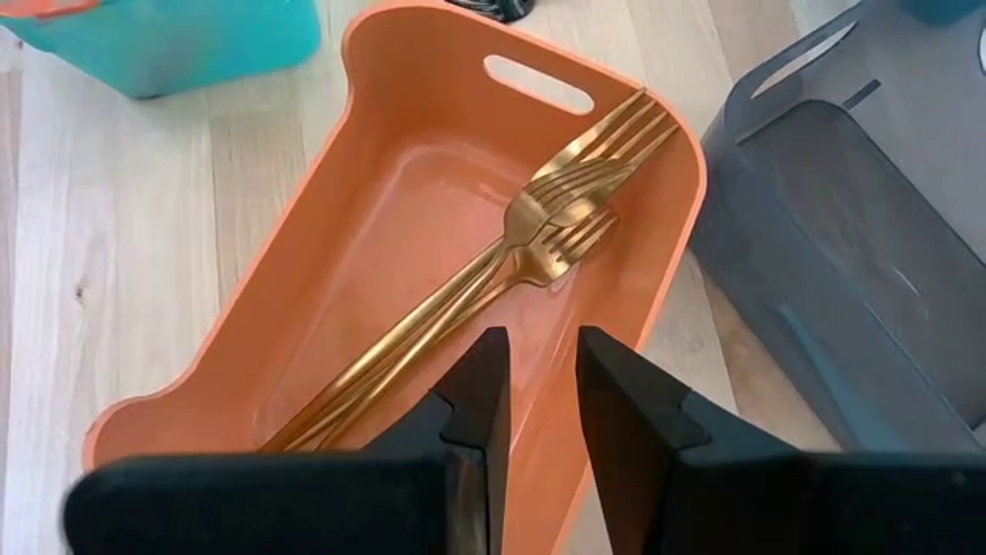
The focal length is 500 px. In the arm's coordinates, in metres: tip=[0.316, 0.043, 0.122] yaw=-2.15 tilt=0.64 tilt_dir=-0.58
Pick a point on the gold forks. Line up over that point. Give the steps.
Gold forks: at (539, 218)
Where the gripper would land: (514, 391)
Gap right in the picture ≈ 0.008 m
Gap up in the picture ≈ 0.061 m
Picture right, in the arm's axes = (cos(yaw), sin(yaw)) = (cos(-2.15), sin(-2.15)) = (-0.547, -0.837)
Picture up, in the arm's axes = (-sin(yaw), cos(yaw)) = (0.837, -0.547)
Move = gap right × picture right + gap up × picture up = 0.008 × (-0.547, -0.837) + 0.061 × (0.837, -0.547) = (0.047, -0.040) m
New position = tip + move = (0.316, 0.043) + (0.047, -0.040) = (0.363, 0.003) m
Length of the move = √(0.047² + (-0.040)²) = 0.062 m
Lined up before moving (within 0.02 m)? 0.062 ≥ 0.02, so no
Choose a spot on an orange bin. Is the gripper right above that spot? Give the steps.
Orange bin: at (387, 93)
Where the gripper would land: (514, 391)
Gap right in the picture ≈ -0.056 m
Gap up in the picture ≈ 0.124 m
Picture right, in the arm's axes = (cos(yaw), sin(yaw)) = (cos(-2.15), sin(-2.15)) = (-0.547, -0.837)
Picture up, in the arm's axes = (-sin(yaw), cos(yaw)) = (0.837, -0.547)
Move = gap right × picture right + gap up × picture up = -0.056 × (-0.547, -0.837) + 0.124 × (0.837, -0.547) = (0.134, -0.021) m
New position = tip + move = (0.316, 0.043) + (0.134, -0.021) = (0.450, 0.022) m
Length of the move = √(0.134² + (-0.021)²) = 0.136 m
Lined up (within 0.02 m)? 0.136 ≥ 0.02, so no
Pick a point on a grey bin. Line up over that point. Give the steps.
Grey bin: at (832, 202)
Where the gripper would land: (514, 391)
Gap right in the picture ≈ 0.168 m
Gap up in the picture ≈ 0.097 m
Picture right, in the arm's axes = (cos(yaw), sin(yaw)) = (cos(-2.15), sin(-2.15)) = (-0.547, -0.837)
Picture up, in the arm's axes = (-sin(yaw), cos(yaw)) = (0.837, -0.547)
Move = gap right × picture right + gap up × picture up = 0.168 × (-0.547, -0.837) + 0.097 × (0.837, -0.547) = (-0.011, -0.194) m
New position = tip + move = (0.316, 0.043) + (-0.011, -0.194) = (0.305, -0.151) m
Length of the move = √((-0.011)² + (-0.194)²) = 0.194 m
Lined up before moving (within 0.02 m)? 0.194 ≥ 0.02, so no
